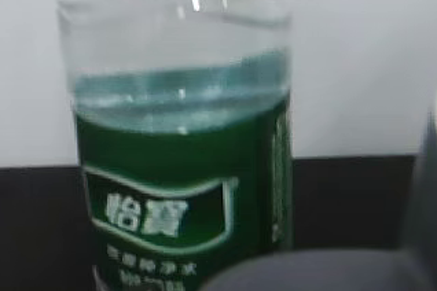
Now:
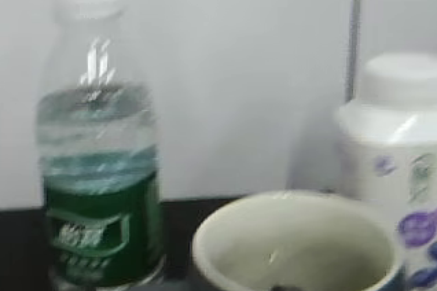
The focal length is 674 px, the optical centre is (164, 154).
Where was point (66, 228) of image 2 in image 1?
[118, 197]
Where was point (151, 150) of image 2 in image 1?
[280, 58]
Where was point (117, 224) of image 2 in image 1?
[215, 194]
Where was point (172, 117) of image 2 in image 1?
[296, 28]
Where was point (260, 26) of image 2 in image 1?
out of view
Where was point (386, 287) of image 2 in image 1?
out of view
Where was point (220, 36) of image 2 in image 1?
out of view
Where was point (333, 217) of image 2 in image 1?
out of view
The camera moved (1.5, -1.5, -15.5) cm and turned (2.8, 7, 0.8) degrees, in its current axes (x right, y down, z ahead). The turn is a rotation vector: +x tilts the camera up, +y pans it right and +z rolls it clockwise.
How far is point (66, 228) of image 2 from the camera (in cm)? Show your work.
Same point in image 1: (118, 197)
Lens distortion: small
With the camera's turn undone = (118, 197) rotated by (-2.8, -7, -0.8) degrees = (35, 232)
Shift in x = 35 - 66 = -31 px
Pixels from centre = 35 - 164 = -129 px
Depth = (focal length * move right - pixels from centre * move ahead) / shift = (674 * 1.5 - (-129) * (-15.5)) / (-31) = (1011 - 1999.5) / (-31) = -988.5 / (-31) = 31.9 cm
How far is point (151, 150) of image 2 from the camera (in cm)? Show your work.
Same point in image 1: (280, 58)
Lens distortion: small
With the camera's turn undone = (280, 58) rotated by (-2.8, -7, -0.8) degrees = (195, 91)
Shift in y = 91 - 150 = -59 px
Pixels from centre = 91 - 154 = -63 px
Depth = (focal length * move down - pixels from centre * move ahead) / shift = (674 * (-1.5) - (-63) * (-15.5)) / (-59) = (-1011 - 976.5) / (-59) = -1987.5 / (-59) = 33.7 cm
